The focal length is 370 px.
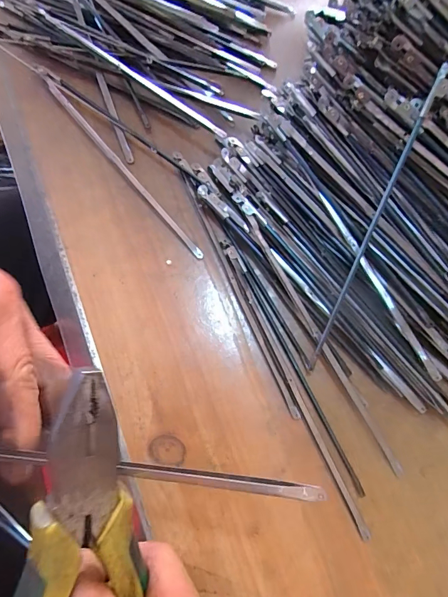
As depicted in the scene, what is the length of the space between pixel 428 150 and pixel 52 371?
234 mm

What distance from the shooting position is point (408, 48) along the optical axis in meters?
0.195

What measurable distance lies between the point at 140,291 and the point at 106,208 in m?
0.064

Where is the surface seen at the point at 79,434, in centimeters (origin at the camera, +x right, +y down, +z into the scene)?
(-4.7, 4.4, 11.8)

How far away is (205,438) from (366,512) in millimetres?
97

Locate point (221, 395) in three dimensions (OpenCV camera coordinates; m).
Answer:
(-0.002, 0.058, 0.217)

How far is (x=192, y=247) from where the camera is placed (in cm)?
24.3

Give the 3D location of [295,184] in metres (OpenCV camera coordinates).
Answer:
(0.047, -0.075, 0.250)

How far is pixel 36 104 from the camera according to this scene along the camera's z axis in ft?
0.909

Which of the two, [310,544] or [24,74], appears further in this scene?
[24,74]

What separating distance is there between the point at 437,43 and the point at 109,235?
0.208 m

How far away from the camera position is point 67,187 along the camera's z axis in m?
0.256

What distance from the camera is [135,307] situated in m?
0.233

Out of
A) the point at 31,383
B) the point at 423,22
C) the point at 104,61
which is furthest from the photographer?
the point at 104,61

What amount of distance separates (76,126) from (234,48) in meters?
0.135

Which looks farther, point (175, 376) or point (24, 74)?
point (24, 74)

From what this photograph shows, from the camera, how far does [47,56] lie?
28.4 centimetres

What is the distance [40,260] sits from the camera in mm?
235

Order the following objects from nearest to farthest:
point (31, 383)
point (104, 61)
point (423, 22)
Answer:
1. point (31, 383)
2. point (423, 22)
3. point (104, 61)

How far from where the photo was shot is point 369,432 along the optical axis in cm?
21.3

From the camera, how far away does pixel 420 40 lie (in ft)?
0.628

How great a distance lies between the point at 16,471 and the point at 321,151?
23.9 centimetres

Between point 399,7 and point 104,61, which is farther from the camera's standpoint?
point 104,61
